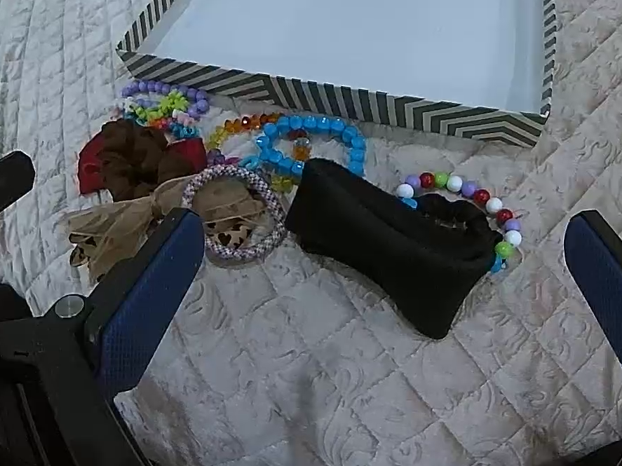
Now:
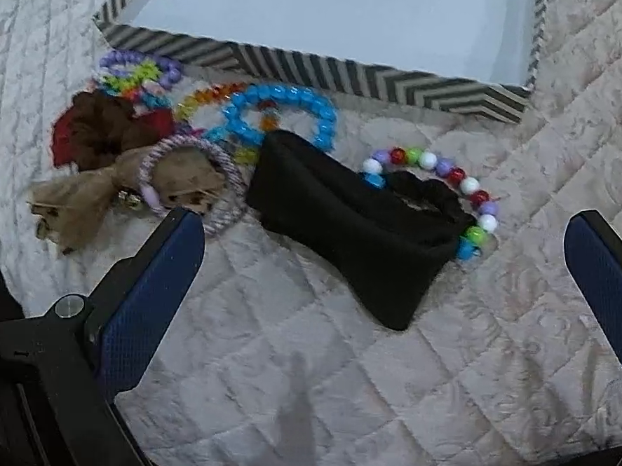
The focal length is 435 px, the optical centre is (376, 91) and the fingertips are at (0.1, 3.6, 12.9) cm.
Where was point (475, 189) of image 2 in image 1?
[499, 208]
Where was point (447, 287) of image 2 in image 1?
[478, 298]
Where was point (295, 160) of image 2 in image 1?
[337, 186]
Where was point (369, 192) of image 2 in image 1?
[407, 214]
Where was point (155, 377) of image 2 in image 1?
[200, 397]
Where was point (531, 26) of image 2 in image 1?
[542, 57]
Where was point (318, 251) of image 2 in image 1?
[360, 270]
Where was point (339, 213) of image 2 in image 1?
[380, 234]
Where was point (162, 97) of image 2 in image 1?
[192, 127]
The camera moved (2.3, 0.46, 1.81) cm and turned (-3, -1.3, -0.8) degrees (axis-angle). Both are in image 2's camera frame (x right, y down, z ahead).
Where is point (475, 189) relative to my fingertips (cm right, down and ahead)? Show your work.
Match in image 1: (499, 208)
Lens distortion: too large to triangulate
Depth by eye ≈ 21.5 cm
Right of the camera ≈ 5.1 cm
Down from the camera ≈ 5.0 cm
Offset = (right, down, depth) - fingertips = (5.1, 5.0, 21.5) - (0.1, 3.6, 12.9) = (5.0, 1.4, 8.6) cm
Between the fingers? no
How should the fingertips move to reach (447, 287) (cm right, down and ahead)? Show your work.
Match in image 1: (478, 298)
Lens distortion: too large to triangulate
Depth by eye ≈ 19.4 cm
Right of the camera ≈ 3.5 cm
Down from the camera ≈ 9.5 cm
Offset = (right, down, depth) - fingertips = (3.5, 9.5, 19.4) - (0.1, 3.6, 12.9) = (3.4, 5.9, 6.5) cm
Between the fingers? no
